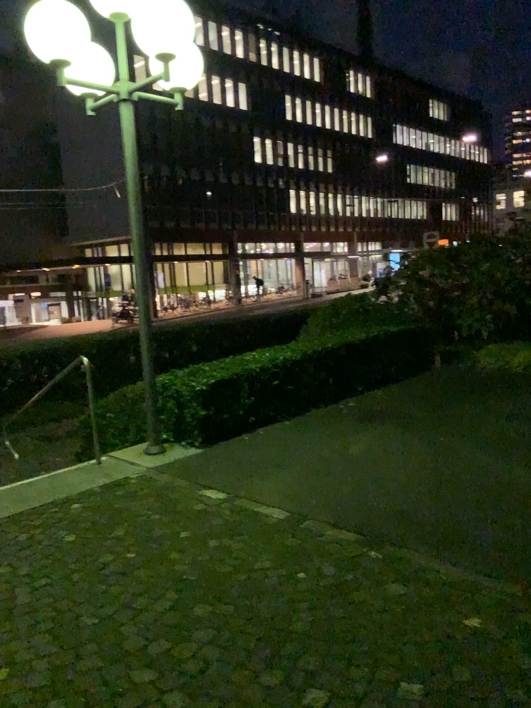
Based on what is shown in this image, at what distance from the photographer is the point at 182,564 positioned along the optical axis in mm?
3250

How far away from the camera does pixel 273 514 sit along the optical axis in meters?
3.88

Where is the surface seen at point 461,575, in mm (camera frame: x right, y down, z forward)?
(977, 1133, 2918)

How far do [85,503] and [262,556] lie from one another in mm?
1632

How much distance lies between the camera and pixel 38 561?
3414 millimetres

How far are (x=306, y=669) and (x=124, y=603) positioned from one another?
3.40 ft

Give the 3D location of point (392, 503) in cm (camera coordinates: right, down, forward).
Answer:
(86, 105, 393)

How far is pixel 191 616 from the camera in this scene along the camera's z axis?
107 inches

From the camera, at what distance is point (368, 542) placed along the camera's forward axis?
337 cm

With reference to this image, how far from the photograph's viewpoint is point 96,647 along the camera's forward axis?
254 centimetres

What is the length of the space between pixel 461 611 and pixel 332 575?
2.19 ft

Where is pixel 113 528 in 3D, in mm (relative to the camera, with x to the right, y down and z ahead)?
(-974, 1175, 3809)

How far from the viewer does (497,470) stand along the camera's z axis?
4.45 metres

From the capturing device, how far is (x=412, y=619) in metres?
2.56

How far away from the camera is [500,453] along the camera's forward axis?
485cm
